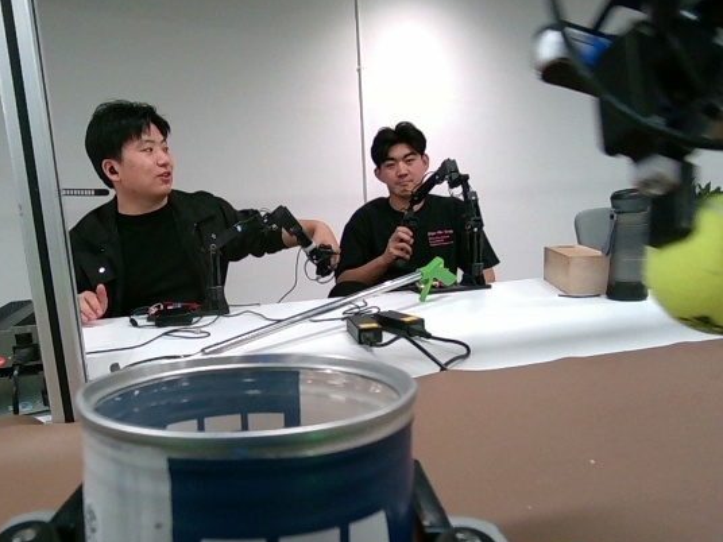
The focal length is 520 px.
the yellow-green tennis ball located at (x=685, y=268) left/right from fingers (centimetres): right 25
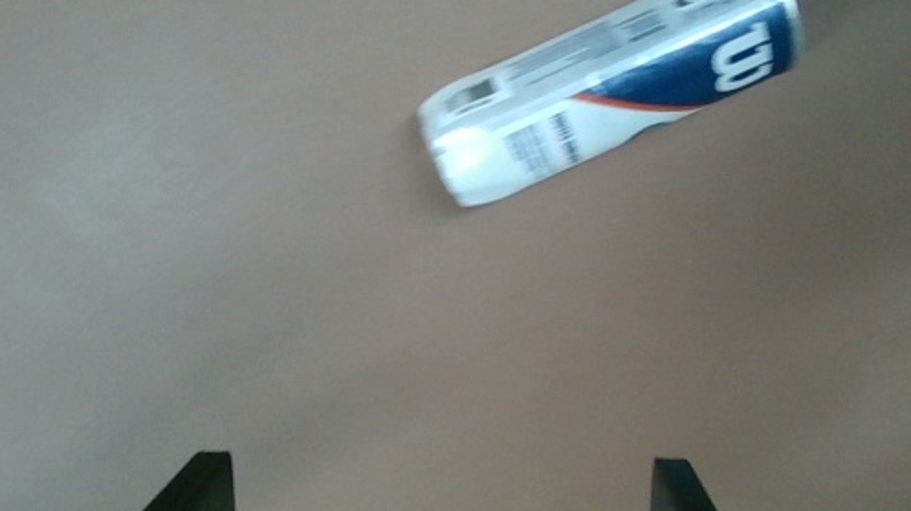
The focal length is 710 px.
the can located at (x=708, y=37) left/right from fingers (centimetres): right 13
